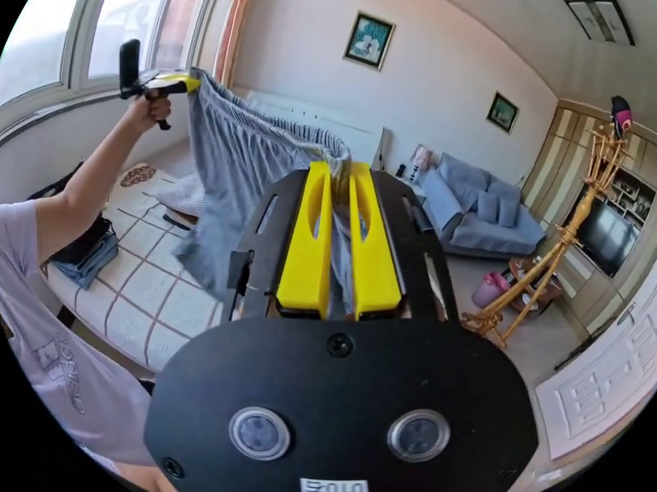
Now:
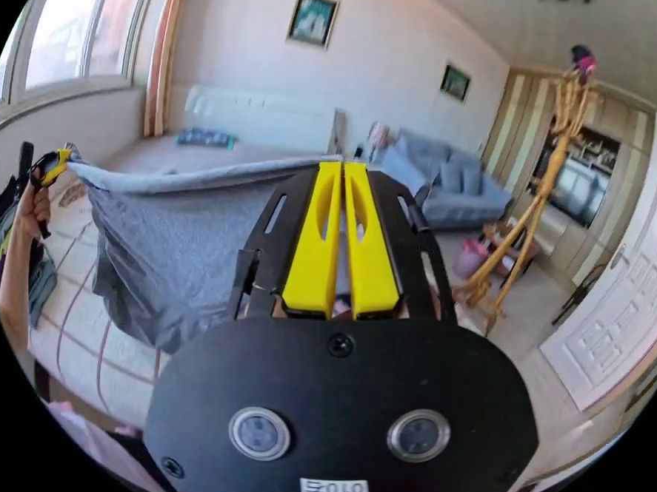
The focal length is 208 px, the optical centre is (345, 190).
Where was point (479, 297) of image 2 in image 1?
[489, 327]
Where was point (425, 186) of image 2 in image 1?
[460, 213]
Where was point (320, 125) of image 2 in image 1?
[367, 142]
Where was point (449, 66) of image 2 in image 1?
[498, 95]
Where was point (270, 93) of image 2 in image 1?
[325, 107]
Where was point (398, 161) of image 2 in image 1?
[437, 185]
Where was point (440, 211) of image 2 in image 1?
[470, 239]
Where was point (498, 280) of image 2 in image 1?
[512, 315]
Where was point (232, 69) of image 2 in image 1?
[291, 80]
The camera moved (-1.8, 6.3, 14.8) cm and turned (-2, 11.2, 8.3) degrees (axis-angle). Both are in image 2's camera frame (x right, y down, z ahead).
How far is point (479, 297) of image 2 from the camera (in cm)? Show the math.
Same point in image 1: (489, 327)
Lens distortion: too large to triangulate
Depth by eye ≈ 107.1 cm
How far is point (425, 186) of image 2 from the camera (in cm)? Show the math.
Same point in image 1: (460, 213)
Lens distortion: too large to triangulate
Depth by eye ≈ 176.2 cm
